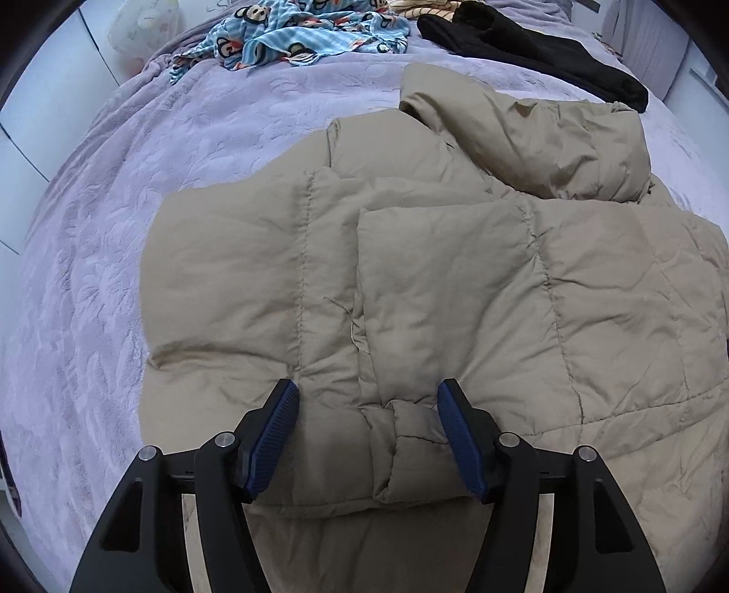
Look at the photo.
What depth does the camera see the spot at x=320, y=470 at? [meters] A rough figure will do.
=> Approximately 0.10 m.
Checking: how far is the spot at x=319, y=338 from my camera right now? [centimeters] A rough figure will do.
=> I'd say 12 cm.
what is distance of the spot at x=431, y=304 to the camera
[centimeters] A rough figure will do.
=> Close to 11 cm.
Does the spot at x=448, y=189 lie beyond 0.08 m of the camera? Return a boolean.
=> True
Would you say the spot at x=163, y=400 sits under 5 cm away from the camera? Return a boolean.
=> False
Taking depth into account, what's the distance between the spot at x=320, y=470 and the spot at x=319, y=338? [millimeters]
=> I get 57 mm.
